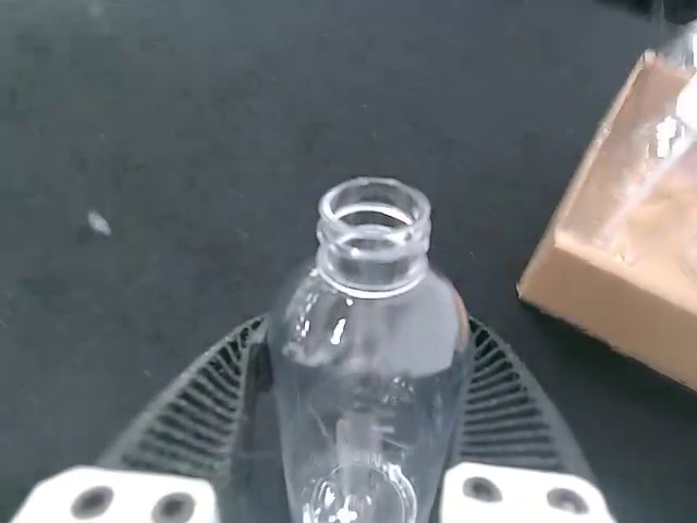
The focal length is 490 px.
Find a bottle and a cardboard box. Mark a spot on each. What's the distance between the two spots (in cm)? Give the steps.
Bottle: at (354, 369), depth ≈ 11.1 cm
Cardboard box: at (635, 305), depth ≈ 22.0 cm
Gap across the image ≈ 12.7 cm
Depth gap = 22.0 − 11.1 = 10.9 cm
Distance = √(gap across the image² + depth gap²) = √(12.7² + 10.9²) = 16.7 cm
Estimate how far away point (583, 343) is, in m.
0.25
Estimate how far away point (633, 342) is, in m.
0.24
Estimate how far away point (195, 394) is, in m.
0.10
